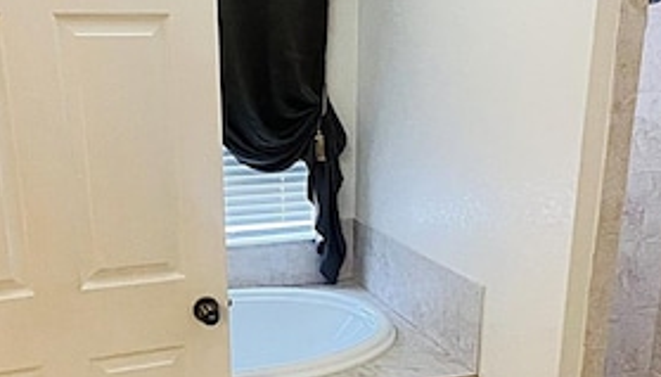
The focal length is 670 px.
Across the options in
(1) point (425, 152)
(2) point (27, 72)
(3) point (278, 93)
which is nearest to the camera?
(2) point (27, 72)

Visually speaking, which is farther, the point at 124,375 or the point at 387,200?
the point at 387,200

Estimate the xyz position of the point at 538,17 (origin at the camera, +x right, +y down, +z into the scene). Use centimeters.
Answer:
(53, -43, 177)

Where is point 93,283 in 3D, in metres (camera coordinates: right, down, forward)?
(-0.54, 0.22, 1.49)

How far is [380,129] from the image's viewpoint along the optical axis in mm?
2832

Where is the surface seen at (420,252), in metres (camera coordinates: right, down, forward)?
(0.33, 0.24, 2.50)

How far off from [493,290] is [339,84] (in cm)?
136

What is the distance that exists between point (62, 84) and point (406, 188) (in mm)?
1501

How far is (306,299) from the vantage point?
9.75ft

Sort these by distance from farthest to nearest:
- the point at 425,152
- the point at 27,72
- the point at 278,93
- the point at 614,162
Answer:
the point at 278,93, the point at 425,152, the point at 614,162, the point at 27,72

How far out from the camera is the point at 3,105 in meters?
1.36

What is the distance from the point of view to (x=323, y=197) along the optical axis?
3001 millimetres

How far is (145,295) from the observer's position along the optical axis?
1529mm

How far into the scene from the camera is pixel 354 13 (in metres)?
3.00

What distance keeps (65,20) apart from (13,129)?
25cm

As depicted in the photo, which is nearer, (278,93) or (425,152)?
(425,152)

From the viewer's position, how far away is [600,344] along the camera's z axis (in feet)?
5.65

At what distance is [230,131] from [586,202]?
5.24 feet

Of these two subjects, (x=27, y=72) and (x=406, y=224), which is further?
(x=406, y=224)

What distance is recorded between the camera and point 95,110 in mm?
1425

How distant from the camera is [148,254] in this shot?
152cm

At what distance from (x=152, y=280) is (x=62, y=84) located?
477 mm

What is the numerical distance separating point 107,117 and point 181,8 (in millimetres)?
283
